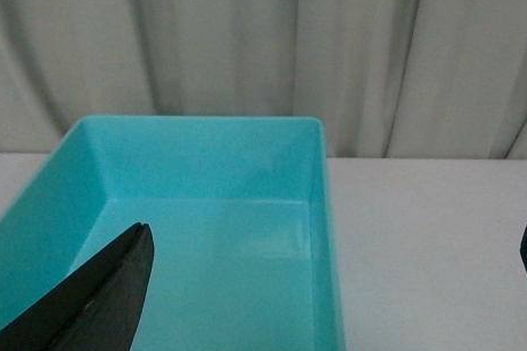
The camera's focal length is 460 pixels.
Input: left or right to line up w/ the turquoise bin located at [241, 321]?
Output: Left, that's it.
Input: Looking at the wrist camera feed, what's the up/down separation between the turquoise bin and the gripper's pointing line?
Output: The turquoise bin is 248 mm down.
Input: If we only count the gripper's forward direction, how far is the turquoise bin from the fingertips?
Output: I'd say 164 mm.
